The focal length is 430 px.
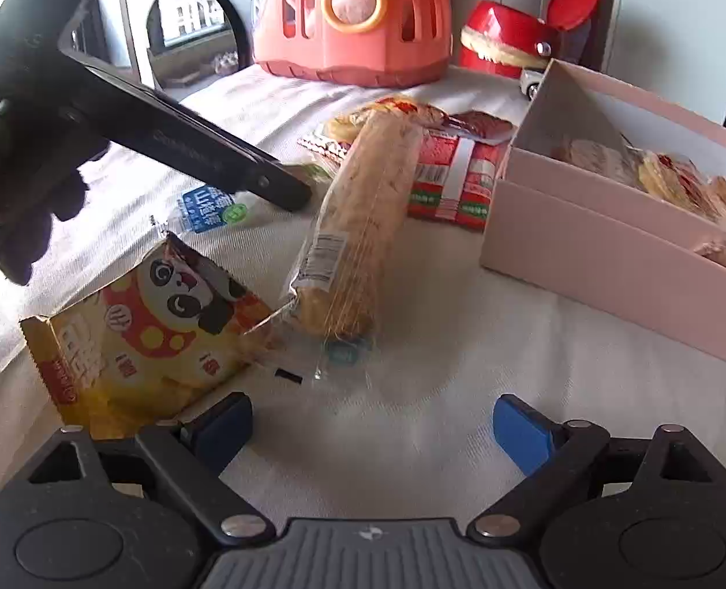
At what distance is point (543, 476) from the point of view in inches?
2.66

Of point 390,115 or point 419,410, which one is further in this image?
point 390,115

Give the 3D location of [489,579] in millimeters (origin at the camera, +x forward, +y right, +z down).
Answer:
(45, 16, 37)

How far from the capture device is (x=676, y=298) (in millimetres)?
162

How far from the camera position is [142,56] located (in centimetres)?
140.7

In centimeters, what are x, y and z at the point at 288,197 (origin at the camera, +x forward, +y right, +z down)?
(22.8, -4.0, -5.3)

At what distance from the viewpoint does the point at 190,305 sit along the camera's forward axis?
0.526 ft

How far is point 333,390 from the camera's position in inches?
6.69

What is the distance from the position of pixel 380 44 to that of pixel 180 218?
230mm

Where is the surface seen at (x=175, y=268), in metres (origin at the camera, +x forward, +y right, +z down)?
(0.157, -0.073, -0.010)

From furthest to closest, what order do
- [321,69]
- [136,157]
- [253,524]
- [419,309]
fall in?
[321,69] → [136,157] → [419,309] → [253,524]

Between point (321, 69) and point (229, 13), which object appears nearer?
point (321, 69)

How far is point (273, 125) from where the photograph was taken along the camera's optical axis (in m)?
0.331

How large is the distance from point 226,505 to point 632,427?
0.166m

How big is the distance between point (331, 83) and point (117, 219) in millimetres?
247

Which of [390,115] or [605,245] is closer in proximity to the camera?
[605,245]

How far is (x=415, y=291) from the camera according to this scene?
0.207 m

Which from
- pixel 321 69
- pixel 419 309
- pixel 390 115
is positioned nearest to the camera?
pixel 419 309

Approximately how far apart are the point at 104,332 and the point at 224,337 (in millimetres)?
50

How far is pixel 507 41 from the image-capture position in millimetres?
809

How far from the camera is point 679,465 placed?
67 millimetres

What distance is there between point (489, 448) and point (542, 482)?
9.1cm

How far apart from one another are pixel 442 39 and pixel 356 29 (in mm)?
94
